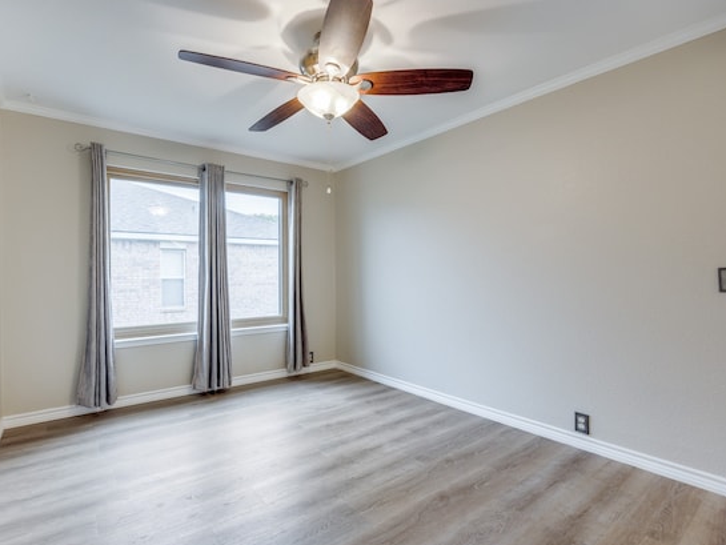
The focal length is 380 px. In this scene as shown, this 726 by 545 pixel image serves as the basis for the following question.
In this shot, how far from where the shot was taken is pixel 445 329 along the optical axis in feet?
12.0

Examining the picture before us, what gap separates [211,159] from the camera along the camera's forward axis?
397 centimetres

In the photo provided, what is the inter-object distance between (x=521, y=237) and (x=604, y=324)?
0.84m

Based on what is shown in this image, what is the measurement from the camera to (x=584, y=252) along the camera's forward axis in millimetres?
2762

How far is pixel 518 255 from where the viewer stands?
10.2 ft

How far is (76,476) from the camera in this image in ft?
7.44

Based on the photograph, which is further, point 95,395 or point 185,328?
point 185,328

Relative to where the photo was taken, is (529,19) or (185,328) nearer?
(529,19)

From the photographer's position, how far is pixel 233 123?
343 centimetres

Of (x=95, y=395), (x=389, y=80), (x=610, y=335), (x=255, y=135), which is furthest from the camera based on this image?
(x=255, y=135)

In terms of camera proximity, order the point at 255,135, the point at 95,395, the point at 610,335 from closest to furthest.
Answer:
the point at 610,335
the point at 95,395
the point at 255,135

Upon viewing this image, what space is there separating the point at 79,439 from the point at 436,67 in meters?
3.75

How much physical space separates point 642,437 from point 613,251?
1192 millimetres

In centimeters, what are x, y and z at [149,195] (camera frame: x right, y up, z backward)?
(-210, 76, -364)

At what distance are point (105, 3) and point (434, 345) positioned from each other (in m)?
3.45

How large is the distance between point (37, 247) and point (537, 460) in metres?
4.15

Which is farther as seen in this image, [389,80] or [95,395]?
[95,395]

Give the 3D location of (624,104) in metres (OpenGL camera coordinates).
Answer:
(1.68, 1.08, -2.58)

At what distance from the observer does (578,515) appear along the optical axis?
6.73 feet

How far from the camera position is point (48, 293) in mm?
3070

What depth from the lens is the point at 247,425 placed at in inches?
122

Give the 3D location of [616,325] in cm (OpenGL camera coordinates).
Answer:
(166, -35, -262)

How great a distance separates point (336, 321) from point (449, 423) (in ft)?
7.03
